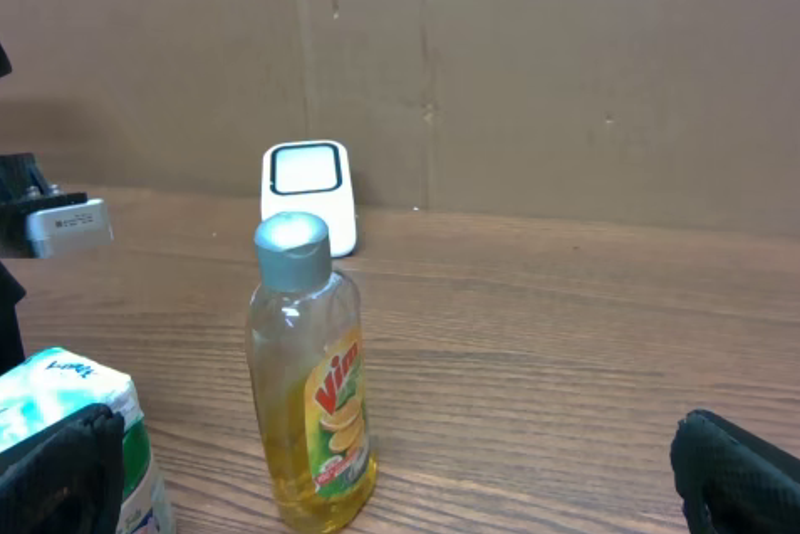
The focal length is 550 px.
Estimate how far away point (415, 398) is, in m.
0.36
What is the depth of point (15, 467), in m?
0.07
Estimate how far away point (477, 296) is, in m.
0.48
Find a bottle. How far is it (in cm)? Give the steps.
Position in the image: (306, 341)
Edges: (253, 379), (363, 367)
Apparent span = √((363 − 253)² + (379 − 367)²) = 111 px
Actual span ≈ 5.0 cm
Distance = focal length × actual span / apparent span = 550 × 5.0 / 111 = 24.8 cm
